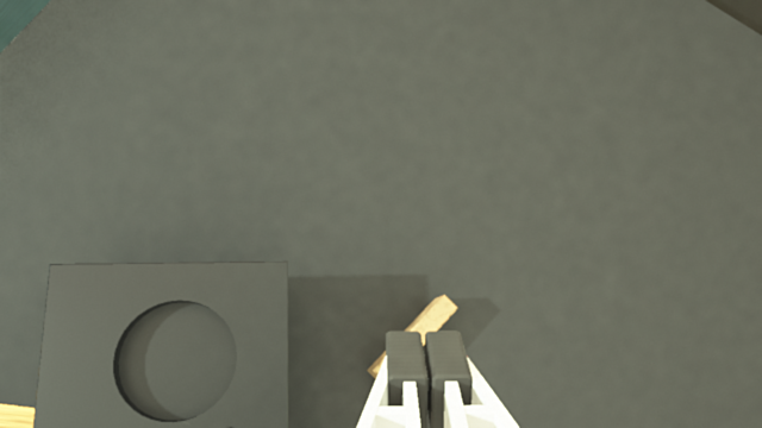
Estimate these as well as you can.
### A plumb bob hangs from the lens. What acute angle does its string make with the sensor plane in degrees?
73

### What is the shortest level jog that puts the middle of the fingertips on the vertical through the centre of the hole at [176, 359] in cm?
7.1

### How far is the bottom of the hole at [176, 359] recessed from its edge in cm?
0.8

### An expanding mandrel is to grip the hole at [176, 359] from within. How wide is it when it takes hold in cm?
4.6

